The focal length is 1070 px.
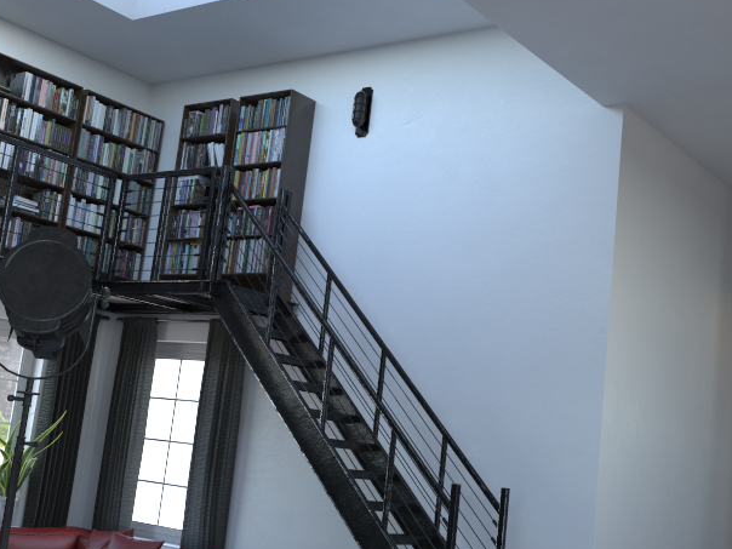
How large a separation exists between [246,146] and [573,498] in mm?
3760

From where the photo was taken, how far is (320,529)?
7.61 metres

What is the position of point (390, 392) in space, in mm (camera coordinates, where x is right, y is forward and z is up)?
(165, 7128, -777)

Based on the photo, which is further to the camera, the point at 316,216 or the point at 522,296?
the point at 316,216

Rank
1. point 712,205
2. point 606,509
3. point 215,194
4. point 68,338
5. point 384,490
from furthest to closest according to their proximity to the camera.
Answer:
point 68,338
point 712,205
point 215,194
point 384,490
point 606,509

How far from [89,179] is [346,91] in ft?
7.51

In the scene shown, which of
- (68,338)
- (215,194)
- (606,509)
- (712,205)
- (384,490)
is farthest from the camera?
(68,338)

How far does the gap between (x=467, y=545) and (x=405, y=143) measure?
288cm

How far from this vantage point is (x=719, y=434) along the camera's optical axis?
8.16m

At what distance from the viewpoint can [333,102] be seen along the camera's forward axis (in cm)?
835

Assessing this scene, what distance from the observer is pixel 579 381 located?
664 centimetres

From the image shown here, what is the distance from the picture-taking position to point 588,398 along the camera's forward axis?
659 centimetres

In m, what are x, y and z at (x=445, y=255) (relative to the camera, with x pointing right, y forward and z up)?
(0.55, 7.43, 0.13)

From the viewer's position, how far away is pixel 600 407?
6.53 metres

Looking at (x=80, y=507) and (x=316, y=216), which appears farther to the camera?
(x=80, y=507)

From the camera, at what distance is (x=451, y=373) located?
7.21 meters

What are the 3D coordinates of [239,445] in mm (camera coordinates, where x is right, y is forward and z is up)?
(-964, 8217, -1300)

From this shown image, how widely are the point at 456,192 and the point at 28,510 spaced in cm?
427

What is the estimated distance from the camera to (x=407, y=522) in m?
6.85

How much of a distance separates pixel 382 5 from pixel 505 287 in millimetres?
2148

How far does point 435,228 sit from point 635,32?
2266mm

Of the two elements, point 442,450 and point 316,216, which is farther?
point 316,216

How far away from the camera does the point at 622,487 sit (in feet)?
22.1
